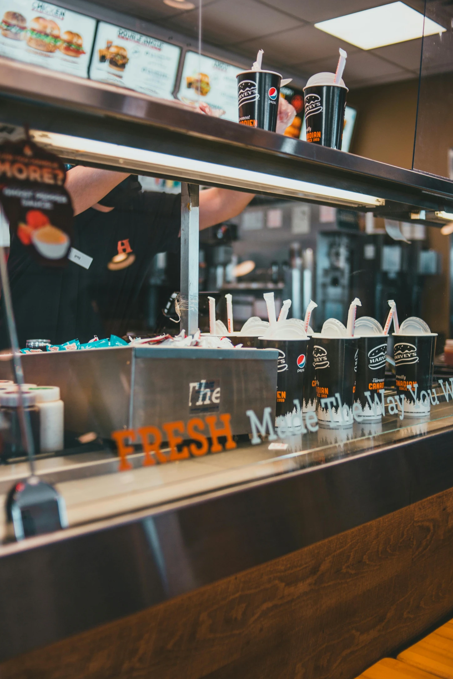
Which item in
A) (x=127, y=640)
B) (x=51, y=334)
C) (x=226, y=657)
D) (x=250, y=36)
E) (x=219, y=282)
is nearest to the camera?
(x=127, y=640)

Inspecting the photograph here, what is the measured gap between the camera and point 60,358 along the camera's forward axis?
1.03 metres

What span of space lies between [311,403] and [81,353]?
1.64 ft

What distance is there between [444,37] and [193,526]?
1608 millimetres

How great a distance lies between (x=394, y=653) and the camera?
1.49 meters

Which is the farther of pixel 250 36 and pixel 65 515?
pixel 250 36

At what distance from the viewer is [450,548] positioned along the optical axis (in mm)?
1677

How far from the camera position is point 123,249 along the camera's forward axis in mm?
2546

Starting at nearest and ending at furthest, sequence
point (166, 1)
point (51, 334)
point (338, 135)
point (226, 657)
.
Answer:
point (226, 657), point (338, 135), point (51, 334), point (166, 1)

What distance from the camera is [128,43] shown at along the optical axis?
3569mm

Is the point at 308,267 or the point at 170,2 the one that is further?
the point at 308,267

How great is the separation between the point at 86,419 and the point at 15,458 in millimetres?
154

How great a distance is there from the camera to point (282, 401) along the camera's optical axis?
1.15 meters

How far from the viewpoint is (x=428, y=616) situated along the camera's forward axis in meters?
1.61

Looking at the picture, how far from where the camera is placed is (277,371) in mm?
1115

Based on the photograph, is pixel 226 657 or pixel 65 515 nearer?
pixel 65 515

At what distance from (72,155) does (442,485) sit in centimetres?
97

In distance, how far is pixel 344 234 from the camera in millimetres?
5483

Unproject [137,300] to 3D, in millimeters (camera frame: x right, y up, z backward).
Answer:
(-549, 238, -3788)

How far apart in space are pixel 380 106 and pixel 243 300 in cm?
208

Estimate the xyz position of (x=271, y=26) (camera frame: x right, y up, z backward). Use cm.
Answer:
(30, 204, -402)

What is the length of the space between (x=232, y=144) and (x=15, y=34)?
7.75 feet

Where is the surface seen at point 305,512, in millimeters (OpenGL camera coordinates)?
(126, -275, -977)
